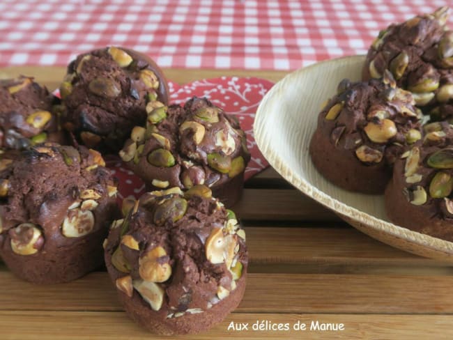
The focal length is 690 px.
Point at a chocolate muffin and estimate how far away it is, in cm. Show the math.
Pixel: (177, 260)
Opposite edges: (171, 188), (184, 333)
Size in the image = sqrt((184 - 171)^2 + (333 - 188)^2) = 146 px
True size ≈ 6.5 cm
Distance = focal length * true size / size in the image = 690 * 6.5 / 146 = 30.7 cm
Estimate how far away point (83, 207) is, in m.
0.33
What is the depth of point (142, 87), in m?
0.39
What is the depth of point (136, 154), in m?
0.36
